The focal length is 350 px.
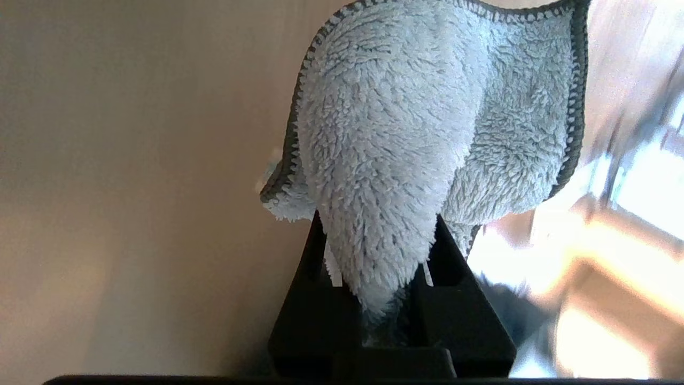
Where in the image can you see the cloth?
(417, 133)

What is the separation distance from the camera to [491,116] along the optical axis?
120 millimetres
